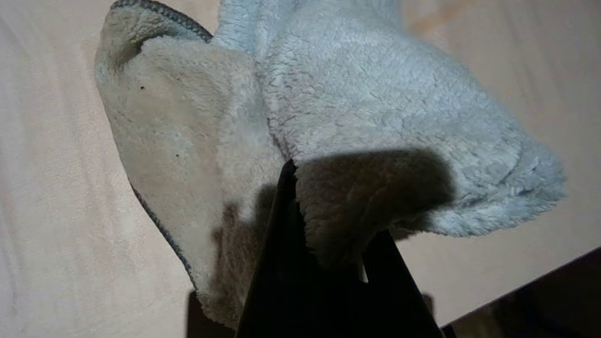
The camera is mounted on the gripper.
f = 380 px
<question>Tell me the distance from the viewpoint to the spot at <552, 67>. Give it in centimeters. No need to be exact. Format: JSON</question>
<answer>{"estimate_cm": 23}</answer>
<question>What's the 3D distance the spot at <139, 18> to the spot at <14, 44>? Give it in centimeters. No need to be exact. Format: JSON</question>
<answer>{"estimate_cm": 8}</answer>
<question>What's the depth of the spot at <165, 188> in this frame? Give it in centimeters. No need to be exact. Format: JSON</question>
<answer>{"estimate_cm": 16}</answer>
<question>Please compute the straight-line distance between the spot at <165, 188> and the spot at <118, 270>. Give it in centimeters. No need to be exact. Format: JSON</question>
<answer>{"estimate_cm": 5}</answer>
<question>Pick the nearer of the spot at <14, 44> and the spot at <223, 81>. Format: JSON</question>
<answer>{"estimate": "spot at <223, 81>"}</answer>
